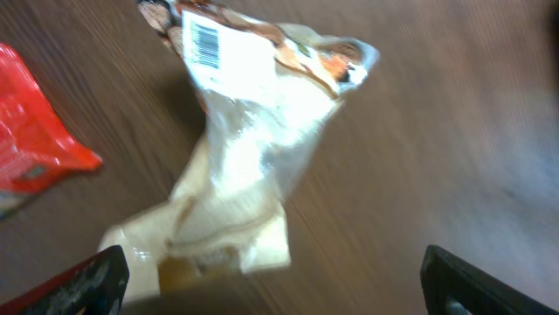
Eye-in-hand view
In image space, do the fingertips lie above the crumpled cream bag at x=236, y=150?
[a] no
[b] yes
[a]
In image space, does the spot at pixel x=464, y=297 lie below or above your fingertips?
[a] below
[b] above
[a]
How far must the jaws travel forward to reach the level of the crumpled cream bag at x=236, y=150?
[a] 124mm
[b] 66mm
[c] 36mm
[b]
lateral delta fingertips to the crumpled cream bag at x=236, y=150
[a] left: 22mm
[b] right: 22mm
[a]
